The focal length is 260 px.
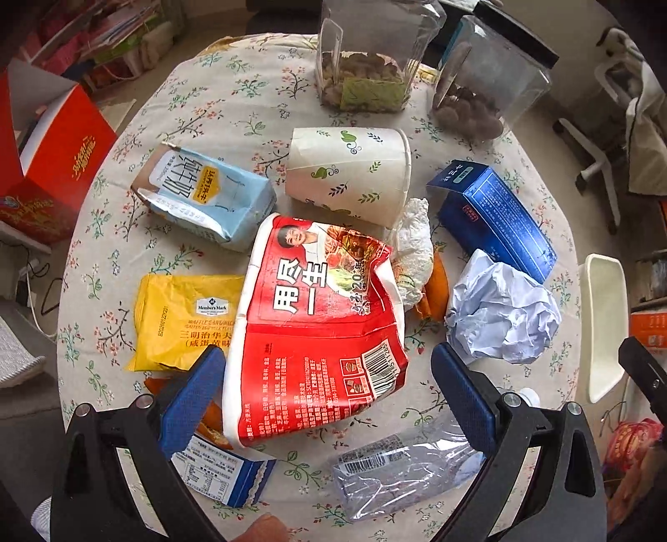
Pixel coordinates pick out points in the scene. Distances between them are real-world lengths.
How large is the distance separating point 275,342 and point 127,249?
6.68 inches

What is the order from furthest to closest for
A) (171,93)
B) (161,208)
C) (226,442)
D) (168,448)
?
(171,93)
(161,208)
(226,442)
(168,448)

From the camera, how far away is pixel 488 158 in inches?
8.84

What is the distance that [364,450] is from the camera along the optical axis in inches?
5.48

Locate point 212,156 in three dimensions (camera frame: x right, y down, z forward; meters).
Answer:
(-0.104, -0.108, 0.198)

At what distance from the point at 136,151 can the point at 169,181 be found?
108mm

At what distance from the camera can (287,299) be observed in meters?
0.140

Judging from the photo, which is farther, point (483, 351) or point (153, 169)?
point (153, 169)

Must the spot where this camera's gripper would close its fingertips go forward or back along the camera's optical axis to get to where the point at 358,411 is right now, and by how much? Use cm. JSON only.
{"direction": "back", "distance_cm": 2.7}

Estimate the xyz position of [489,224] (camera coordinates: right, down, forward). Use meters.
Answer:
(0.122, -0.039, 0.165)

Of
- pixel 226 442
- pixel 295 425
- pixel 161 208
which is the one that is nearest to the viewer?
pixel 295 425

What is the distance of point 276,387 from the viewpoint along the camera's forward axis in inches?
4.19

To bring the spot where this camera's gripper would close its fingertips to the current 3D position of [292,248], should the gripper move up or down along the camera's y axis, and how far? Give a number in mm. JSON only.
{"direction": "up", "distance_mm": 52}

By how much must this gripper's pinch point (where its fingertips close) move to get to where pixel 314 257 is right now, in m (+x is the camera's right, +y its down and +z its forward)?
(-0.008, -0.046, 0.023)

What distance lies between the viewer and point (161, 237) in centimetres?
18.0

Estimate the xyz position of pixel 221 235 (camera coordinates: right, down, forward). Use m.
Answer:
(-0.070, -0.027, 0.156)

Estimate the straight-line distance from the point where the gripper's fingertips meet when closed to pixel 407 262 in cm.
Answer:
7.1

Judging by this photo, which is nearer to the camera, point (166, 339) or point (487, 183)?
point (166, 339)

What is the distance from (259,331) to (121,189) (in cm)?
21.7

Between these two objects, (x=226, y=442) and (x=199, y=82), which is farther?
(x=199, y=82)

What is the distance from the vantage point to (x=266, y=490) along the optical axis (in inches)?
5.77

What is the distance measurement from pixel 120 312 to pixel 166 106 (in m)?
0.239

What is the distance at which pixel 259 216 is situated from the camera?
0.549 feet

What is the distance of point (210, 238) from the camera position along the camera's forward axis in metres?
0.169

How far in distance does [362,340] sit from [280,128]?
0.199 m

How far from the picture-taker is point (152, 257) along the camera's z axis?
17.7 cm

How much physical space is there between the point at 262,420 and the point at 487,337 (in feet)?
0.463
